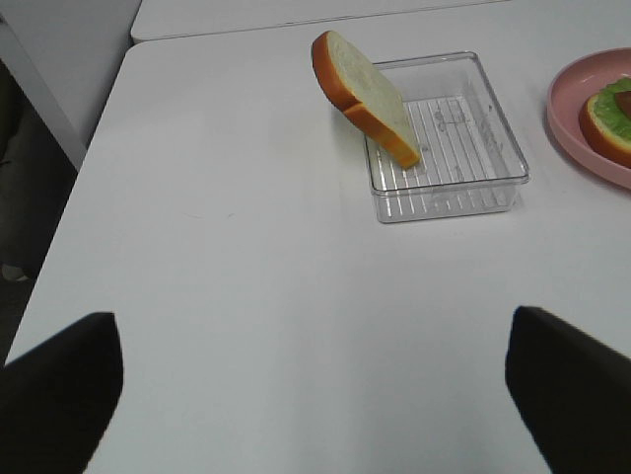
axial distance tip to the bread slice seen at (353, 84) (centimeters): 34.4
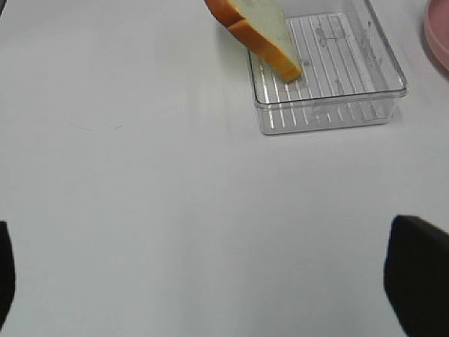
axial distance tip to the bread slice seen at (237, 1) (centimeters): 34.3
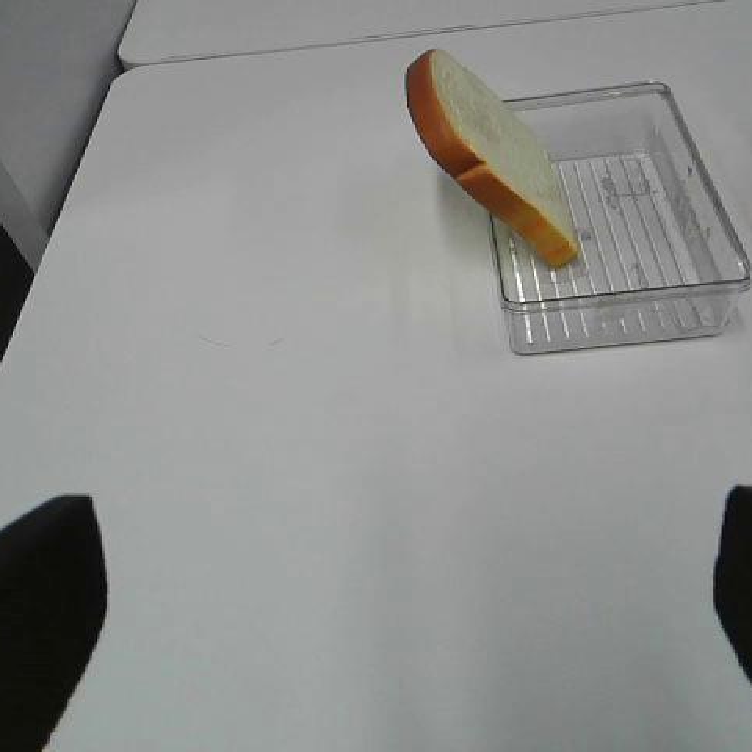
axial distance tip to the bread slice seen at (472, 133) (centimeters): 34.4
